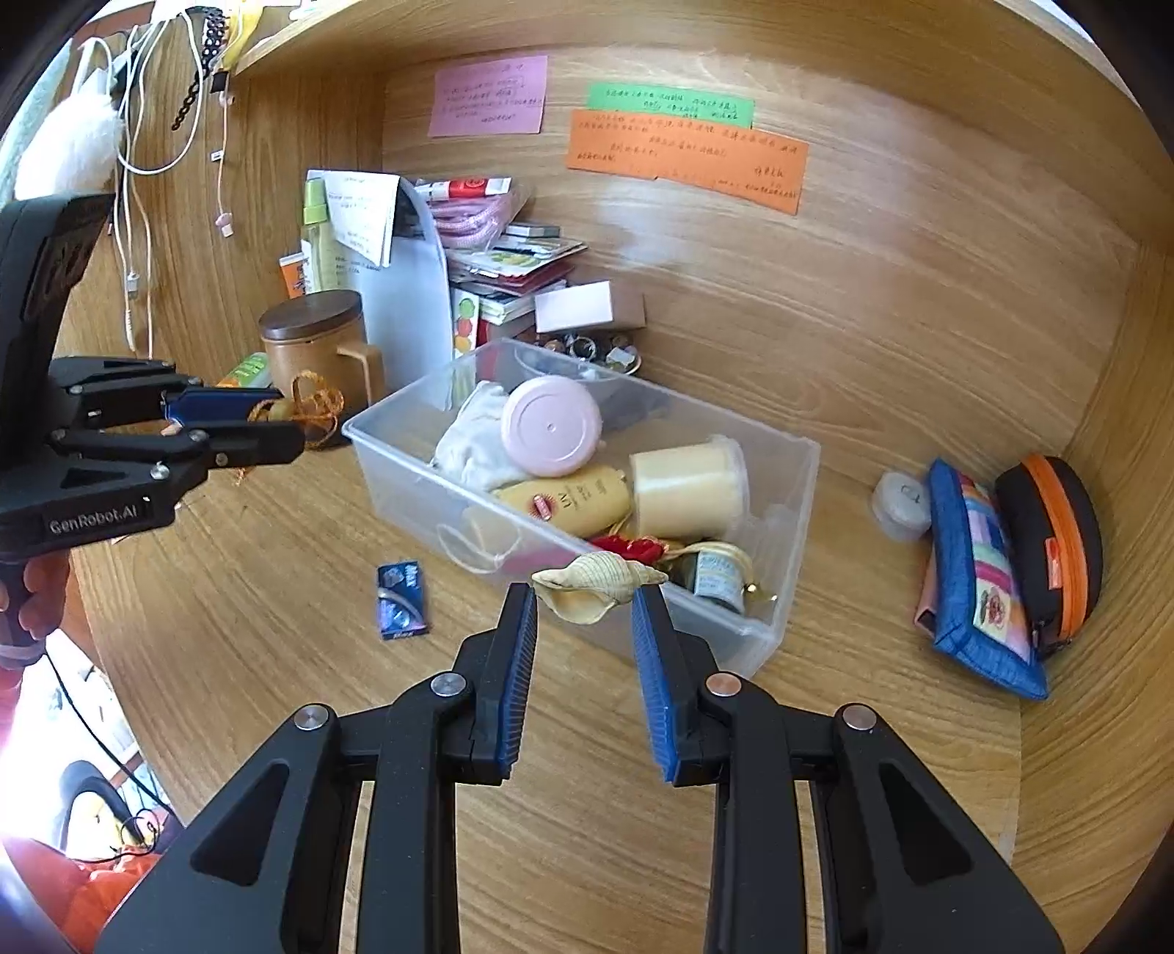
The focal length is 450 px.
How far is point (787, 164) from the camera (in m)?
0.255
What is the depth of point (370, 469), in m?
0.255
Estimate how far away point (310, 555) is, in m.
0.257
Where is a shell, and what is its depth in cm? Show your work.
Pixel: (601, 581)
Edges: (590, 554), (610, 608)
Span in the image = √((610 - 590)² + (608 - 554)²) = 58 px
True span ≈ 1.7 cm
Depth = focal length · true span / span in the image = 450 · 1.7 / 58 = 13.2 cm
